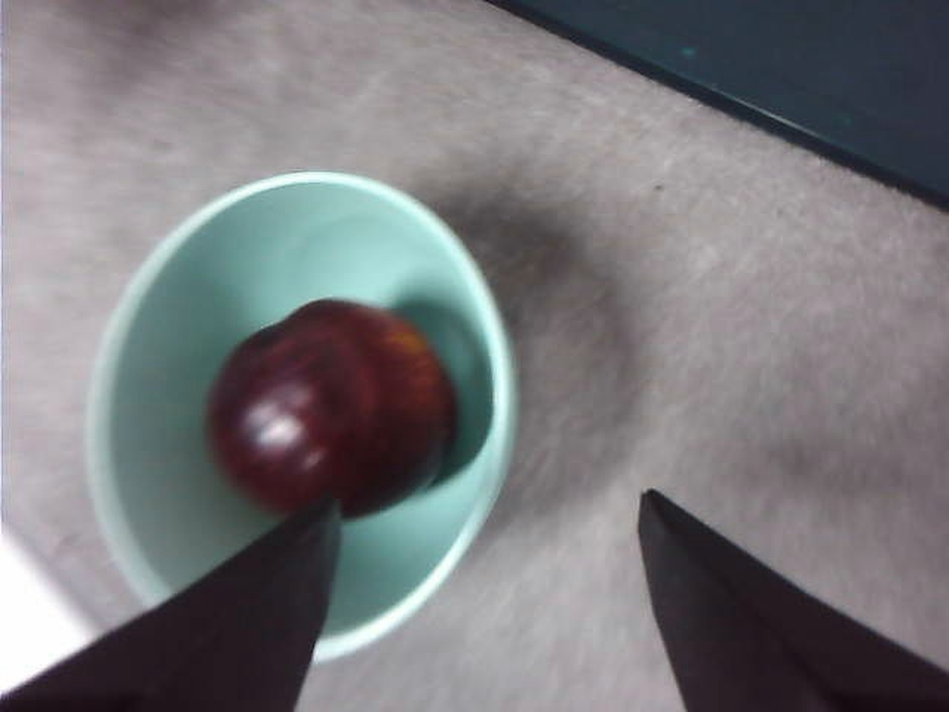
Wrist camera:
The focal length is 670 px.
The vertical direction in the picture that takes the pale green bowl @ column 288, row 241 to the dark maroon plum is down.
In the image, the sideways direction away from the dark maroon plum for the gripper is right.
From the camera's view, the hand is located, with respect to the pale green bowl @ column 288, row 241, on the right.
